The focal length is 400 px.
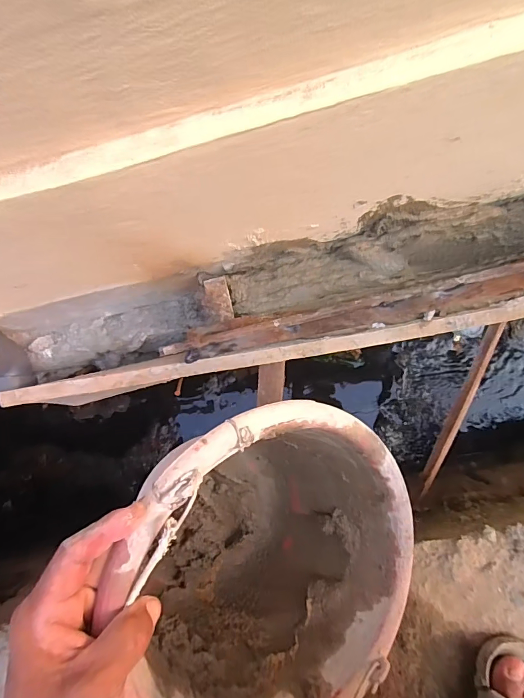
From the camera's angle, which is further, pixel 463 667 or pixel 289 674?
pixel 463 667

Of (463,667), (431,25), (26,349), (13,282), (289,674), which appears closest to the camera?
(431,25)

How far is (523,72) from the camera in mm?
236

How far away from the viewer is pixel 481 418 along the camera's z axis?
0.776 metres

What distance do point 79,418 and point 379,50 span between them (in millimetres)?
838

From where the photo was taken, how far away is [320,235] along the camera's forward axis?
1.348 ft

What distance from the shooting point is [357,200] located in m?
0.351

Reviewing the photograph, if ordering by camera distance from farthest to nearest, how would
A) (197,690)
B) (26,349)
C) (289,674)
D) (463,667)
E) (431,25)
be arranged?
(26,349), (463,667), (289,674), (197,690), (431,25)

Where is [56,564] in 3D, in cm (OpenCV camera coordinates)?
(-11.0, 11.5, 21.4)

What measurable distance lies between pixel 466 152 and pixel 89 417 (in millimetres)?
809

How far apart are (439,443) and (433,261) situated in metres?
0.252

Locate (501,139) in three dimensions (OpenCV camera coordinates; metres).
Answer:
(0.185, -0.162, 0.309)

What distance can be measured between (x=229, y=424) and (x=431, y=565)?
334 mm

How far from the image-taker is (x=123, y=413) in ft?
2.770

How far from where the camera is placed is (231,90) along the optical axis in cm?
22.7

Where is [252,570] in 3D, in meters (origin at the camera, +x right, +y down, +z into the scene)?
(-0.010, 0.234, 0.423)

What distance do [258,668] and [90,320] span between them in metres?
0.428

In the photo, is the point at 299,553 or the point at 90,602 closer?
the point at 90,602

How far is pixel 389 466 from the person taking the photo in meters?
0.337

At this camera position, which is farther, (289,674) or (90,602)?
(289,674)

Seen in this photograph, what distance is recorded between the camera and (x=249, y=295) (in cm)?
43.6

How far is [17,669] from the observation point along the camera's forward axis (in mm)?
198

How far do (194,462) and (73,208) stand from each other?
0.191 metres
